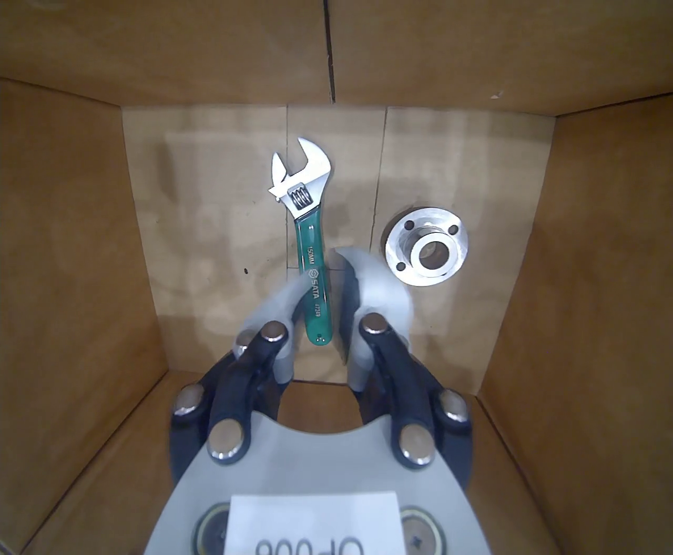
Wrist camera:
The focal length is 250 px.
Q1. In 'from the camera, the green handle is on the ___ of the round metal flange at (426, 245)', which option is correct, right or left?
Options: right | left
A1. left

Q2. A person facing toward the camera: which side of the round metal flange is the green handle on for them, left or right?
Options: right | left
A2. right

